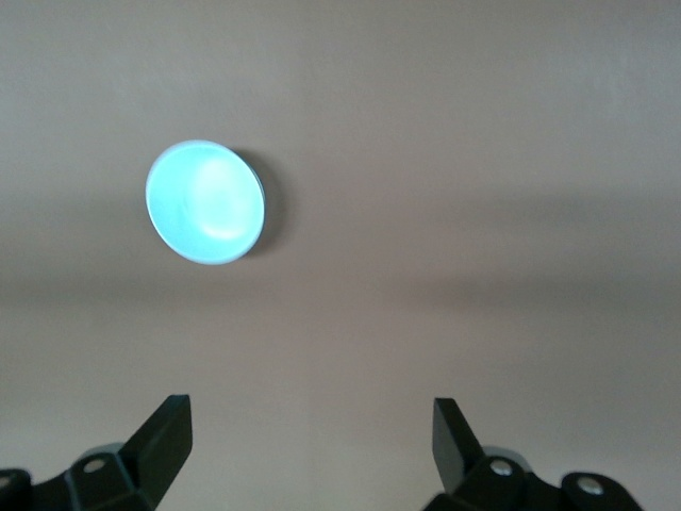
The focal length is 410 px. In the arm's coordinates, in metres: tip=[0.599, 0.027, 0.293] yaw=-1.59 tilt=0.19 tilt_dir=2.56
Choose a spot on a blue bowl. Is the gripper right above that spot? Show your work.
Blue bowl: pixel (204, 203)
Spot straight below the gripper: (357, 237)
Offset right in the image ≈ -0.166 m
Offset up in the image ≈ 0.038 m
Image right, in the arm's axes = (cos(yaw), sin(yaw)) = (cos(-1.59), sin(-1.59)) = (-0.019, -1.000)
Image up, in the arm's axes = (-sin(yaw), cos(yaw)) = (1.000, -0.019)
Move = offset right * image right + offset up * image up = -0.166 * (-0.019, -1.000) + 0.038 * (1.000, -0.019) = (0.041, 0.165) m
Target = tip + move = (0.599, 0.027) + (0.041, 0.165) = (0.640, 0.192) m
Length of the move = sqrt(0.041^2 + 0.165^2) = 0.170 m
Lined up (within 0.02 m)? 0.170 >= 0.02, so no
